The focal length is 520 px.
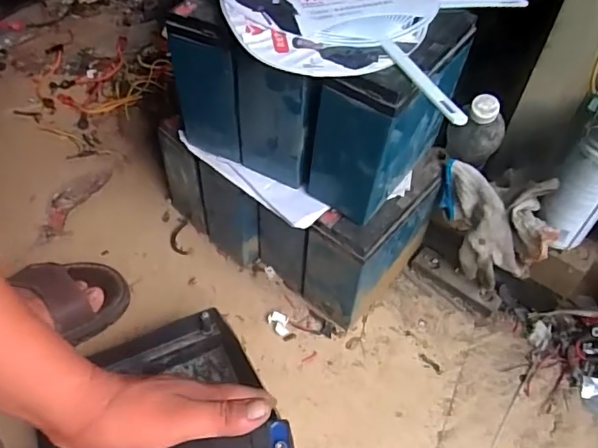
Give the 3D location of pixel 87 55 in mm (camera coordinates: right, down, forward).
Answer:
(-420, -334, 1032)

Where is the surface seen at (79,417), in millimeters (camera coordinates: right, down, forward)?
(-143, 126, 338)

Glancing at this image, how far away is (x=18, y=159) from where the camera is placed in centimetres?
84.6

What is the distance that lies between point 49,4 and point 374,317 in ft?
3.202

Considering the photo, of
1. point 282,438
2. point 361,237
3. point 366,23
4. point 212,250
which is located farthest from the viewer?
point 212,250

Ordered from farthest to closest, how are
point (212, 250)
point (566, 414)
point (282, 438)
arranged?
point (212, 250) > point (566, 414) > point (282, 438)

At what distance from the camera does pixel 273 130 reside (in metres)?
0.540

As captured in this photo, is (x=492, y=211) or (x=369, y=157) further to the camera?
(x=492, y=211)

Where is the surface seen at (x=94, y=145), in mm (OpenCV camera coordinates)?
(-341, -130, 868)

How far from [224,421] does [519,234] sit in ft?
1.331

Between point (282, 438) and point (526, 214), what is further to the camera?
point (526, 214)

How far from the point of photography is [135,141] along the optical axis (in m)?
0.875

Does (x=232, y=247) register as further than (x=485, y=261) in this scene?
Yes

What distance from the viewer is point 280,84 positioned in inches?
19.39

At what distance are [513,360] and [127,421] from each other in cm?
49.9

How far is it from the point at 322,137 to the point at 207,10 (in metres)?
0.165

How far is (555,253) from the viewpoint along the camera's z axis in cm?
61.7

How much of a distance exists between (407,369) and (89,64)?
818 mm

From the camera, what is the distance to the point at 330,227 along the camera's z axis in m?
0.575

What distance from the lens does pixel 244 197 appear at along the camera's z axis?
24.23 inches

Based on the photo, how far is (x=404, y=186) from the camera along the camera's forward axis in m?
0.605

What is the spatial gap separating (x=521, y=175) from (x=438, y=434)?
12.92 inches

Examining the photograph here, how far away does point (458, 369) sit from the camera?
2.122 ft
